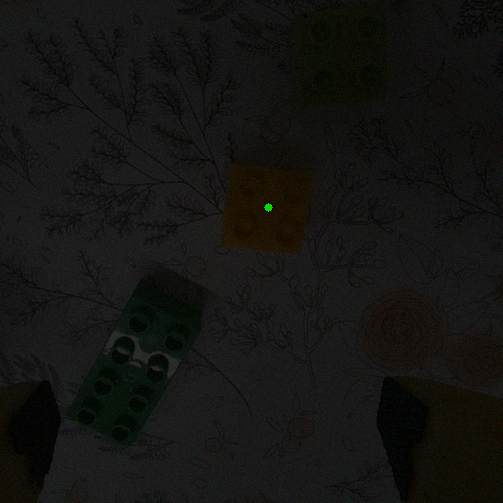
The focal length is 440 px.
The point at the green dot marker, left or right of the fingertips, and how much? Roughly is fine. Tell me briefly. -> 2cm right, approximately.
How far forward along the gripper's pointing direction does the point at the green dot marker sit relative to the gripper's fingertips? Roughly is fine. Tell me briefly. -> Looks like 9cm.
